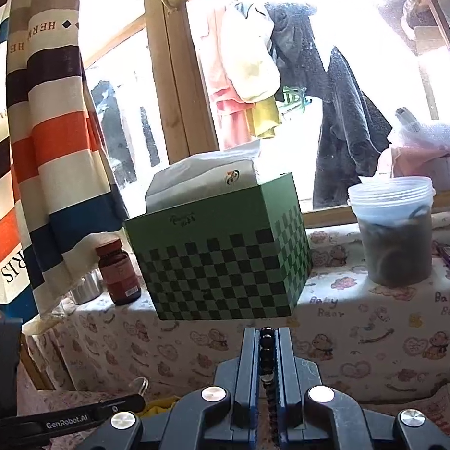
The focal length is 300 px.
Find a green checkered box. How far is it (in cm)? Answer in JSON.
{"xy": [227, 255], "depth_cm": 28.7}
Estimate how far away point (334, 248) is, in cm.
39.5
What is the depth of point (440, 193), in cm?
37.7
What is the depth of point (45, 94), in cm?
29.9
